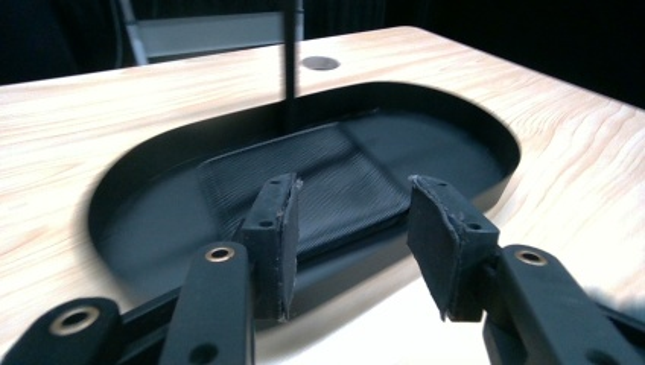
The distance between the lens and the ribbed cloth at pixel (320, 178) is 8 inches.
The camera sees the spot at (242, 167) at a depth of 9 inches.
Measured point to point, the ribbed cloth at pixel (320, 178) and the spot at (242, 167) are 2 inches apart.
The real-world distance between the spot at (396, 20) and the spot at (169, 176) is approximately 60 inches.
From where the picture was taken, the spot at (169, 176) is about 9 inches away.
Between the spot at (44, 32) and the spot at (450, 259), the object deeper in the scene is the spot at (44, 32).
